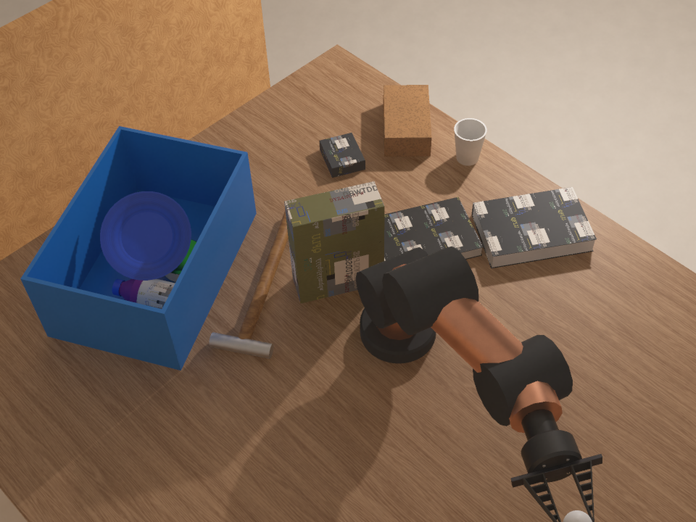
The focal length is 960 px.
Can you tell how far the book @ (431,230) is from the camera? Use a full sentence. From the viewpoint of this photo, the book @ (431,230) is 1.84 m away.
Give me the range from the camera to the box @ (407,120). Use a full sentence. The depth of the box @ (407,120) is 1.99 m.
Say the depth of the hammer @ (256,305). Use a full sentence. The hammer @ (256,305) appears at a camera distance of 1.74 m.
